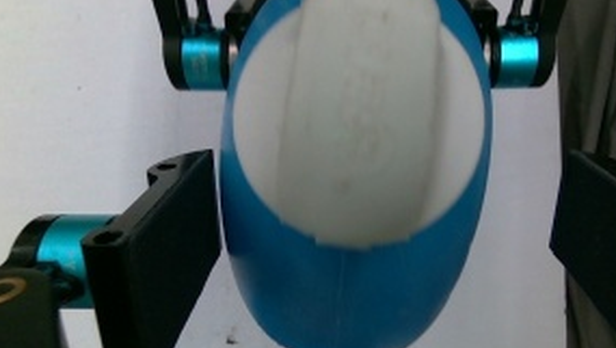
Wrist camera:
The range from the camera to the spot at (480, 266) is 0.35 m.
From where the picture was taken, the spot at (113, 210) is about 0.37 m away.
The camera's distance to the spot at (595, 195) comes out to 0.09 m.
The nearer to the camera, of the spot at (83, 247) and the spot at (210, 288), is the spot at (83, 247).
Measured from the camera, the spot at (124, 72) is 0.38 m away.
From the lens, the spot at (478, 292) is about 0.35 m away.
